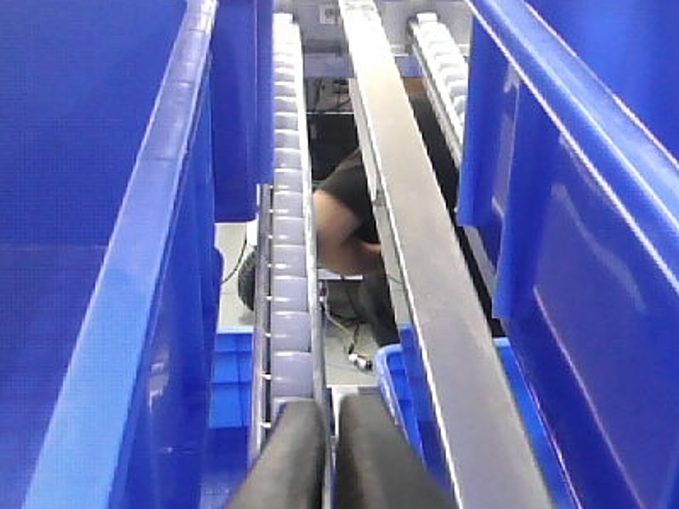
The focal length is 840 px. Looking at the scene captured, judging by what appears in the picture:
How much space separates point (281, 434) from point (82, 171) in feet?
1.336

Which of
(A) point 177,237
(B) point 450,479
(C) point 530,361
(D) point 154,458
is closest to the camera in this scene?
(D) point 154,458

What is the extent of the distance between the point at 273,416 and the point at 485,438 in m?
0.141

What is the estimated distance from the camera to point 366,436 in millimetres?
103

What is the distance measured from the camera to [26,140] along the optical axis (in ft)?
1.535

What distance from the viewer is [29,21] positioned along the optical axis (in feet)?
1.427

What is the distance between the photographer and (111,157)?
477 millimetres

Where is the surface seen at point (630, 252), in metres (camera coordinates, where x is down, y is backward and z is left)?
(-0.001, -0.290, -0.100)

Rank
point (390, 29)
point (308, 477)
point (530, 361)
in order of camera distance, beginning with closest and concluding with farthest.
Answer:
point (308, 477), point (530, 361), point (390, 29)

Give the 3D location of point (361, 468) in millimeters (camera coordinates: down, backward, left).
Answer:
(24, -95, -3)

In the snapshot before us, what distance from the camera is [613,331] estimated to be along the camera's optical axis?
0.315 m

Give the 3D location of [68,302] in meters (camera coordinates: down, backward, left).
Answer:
(0.026, -0.461, 0.148)

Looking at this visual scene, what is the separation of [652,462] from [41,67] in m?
0.353

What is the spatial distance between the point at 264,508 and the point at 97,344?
0.382 feet

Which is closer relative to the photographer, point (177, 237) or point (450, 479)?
point (177, 237)

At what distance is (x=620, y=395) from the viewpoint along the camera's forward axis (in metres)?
0.312

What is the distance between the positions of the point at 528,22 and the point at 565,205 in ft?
0.291

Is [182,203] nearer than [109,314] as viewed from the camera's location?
No

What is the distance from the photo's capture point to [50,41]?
441 millimetres

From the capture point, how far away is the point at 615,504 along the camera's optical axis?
1.054 feet

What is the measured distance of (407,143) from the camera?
0.550 m

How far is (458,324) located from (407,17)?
717 millimetres

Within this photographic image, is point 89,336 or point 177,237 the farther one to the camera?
point 177,237
